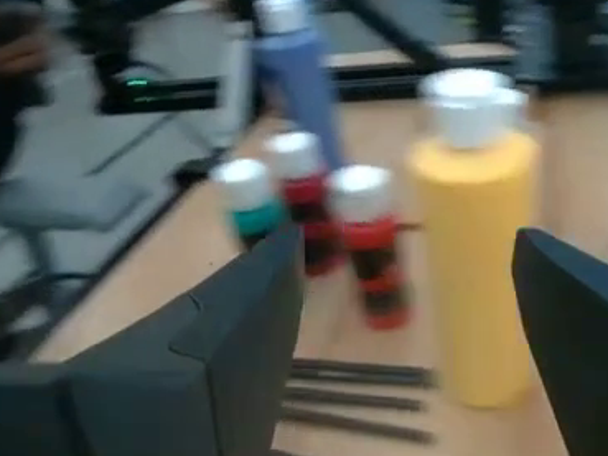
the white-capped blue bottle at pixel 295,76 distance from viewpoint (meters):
0.405
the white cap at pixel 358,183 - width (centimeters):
3.3
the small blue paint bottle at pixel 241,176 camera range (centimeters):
31.0
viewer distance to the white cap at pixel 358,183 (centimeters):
28.0
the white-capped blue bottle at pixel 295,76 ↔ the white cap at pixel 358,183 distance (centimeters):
15.8
